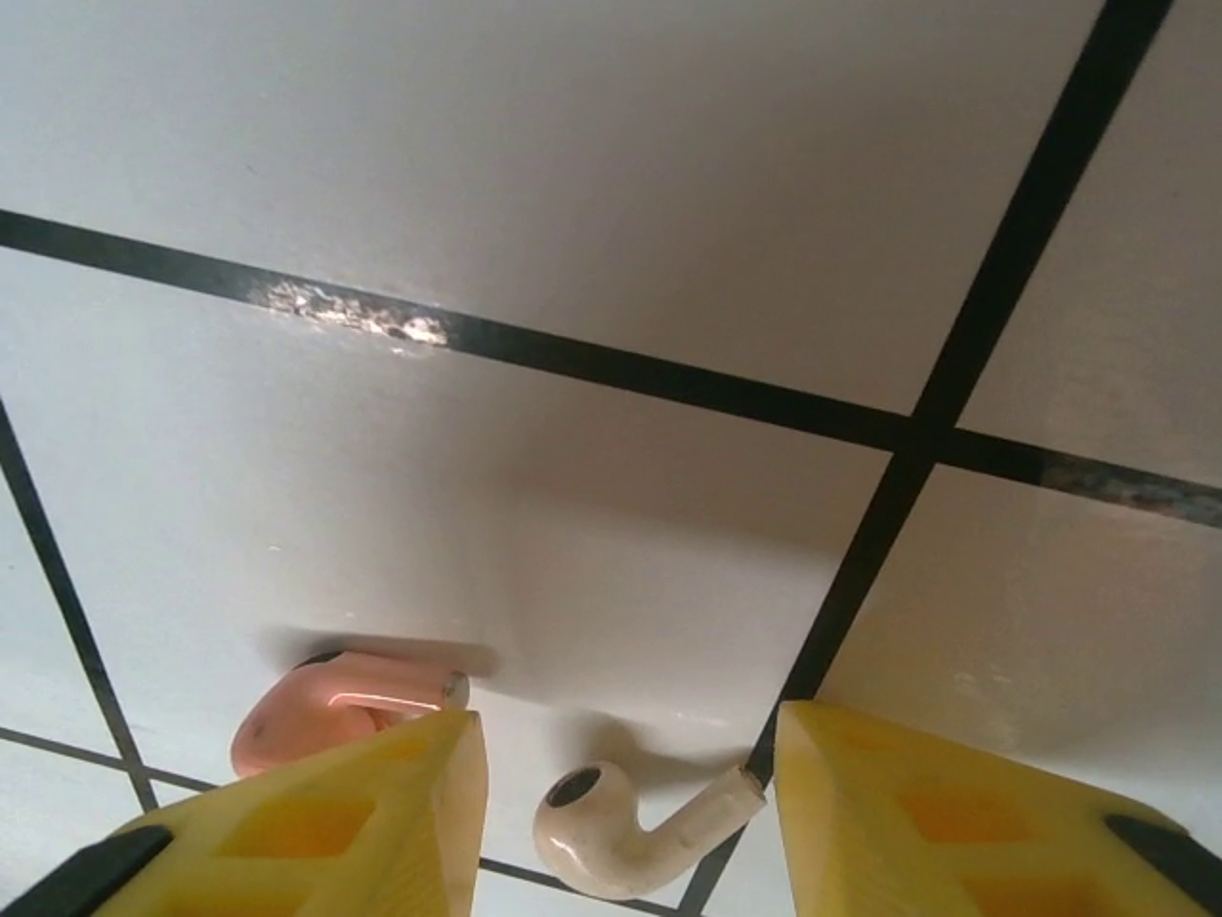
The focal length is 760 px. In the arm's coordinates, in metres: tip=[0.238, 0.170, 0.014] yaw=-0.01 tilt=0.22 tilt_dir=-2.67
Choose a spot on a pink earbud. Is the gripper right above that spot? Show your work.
Pink earbud: pixel (344, 703)
Going straight down, the gripper lands at: (634, 709)
Gap right in the image ≈ -0.037 m
Gap up in the image ≈ 0.002 m
Image right, in the arm's axes = (cos(yaw), sin(yaw)) = (cos(-0.01), sin(-0.01)) = (1.000, -0.010)
Image up, in the arm's axes = (-sin(yaw), cos(yaw)) = (0.010, 1.000)
Move = gap right × image right + gap up × image up = -0.037 × (1.000, -0.010) + 0.002 × (0.010, 1.000) = (-0.037, 0.002) m
Target = tip + move = (0.238, 0.170) + (-0.037, 0.002) = (0.201, 0.172) m
Length of the move = √((-0.037)² + 0.002²) = 0.037 m
Lined up (within 0.02 m)? 0.037 ≥ 0.02, so no
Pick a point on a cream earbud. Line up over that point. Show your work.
Cream earbud: pixel (631, 835)
Going straight down, the gripper lands at: (634, 709)
Gap right in the image ≈ 0.001 m
Gap up in the image ≈ -0.015 m
Image right, in the arm's axes = (cos(yaw), sin(yaw)) = (cos(-0.01), sin(-0.01)) = (1.000, -0.010)
Image up, in the arm's axes = (-sin(yaw), cos(yaw)) = (0.010, 1.000)
Move = gap right × image right + gap up × image up = 0.001 × (1.000, -0.010) + (-0.015) × (0.010, 1.000) = (0.001, -0.015) m
Target = tip + move = (0.238, 0.170) + (0.001, -0.015) = (0.239, 0.155) m
Length of the move = √(0.001² + (-0.015)²) = 0.015 m
Lined up before moving (within 0.02 m)? 0.015 < 0.02, so yes
